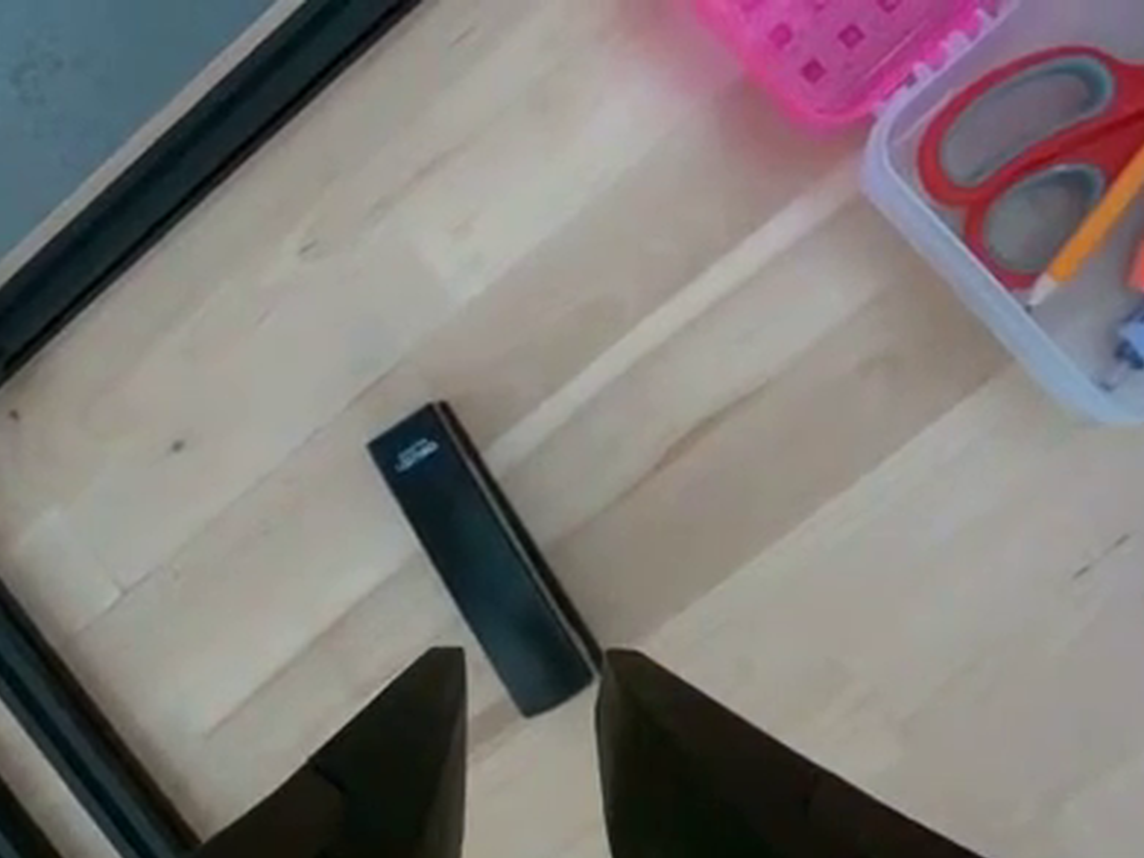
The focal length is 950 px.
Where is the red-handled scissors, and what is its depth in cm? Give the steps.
Position in the image: (1078, 156)
Opposite edges: (989, 74), (1116, 176)
Size in the image = √((1116 − 989)² + (176 − 74)²) = 163 px
True size ≈ 5.7 cm
Distance = focal length × true size / size in the image = 950 × 5.7 / 163 = 33.2 cm
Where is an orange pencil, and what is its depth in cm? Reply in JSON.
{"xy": [1078, 250], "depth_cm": 32.6}
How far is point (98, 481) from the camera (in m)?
0.392
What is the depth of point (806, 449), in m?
0.353
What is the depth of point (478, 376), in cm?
36.9
